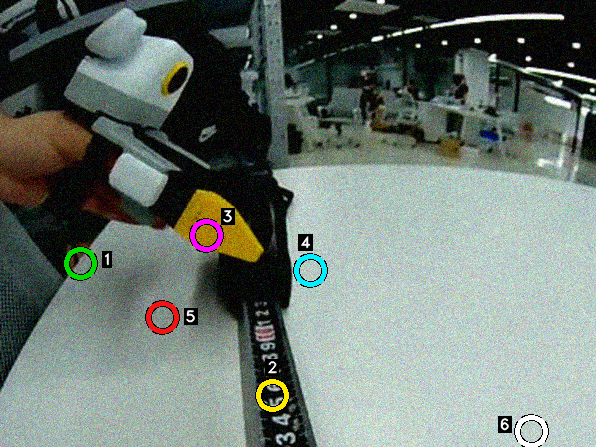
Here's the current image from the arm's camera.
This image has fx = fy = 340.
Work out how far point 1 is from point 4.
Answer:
~25.5 centimetres
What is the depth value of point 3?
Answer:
~19.1 centimetres
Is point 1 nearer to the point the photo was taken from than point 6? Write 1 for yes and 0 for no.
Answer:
0
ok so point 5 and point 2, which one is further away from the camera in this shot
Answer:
point 5
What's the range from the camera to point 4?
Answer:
~27.9 centimetres
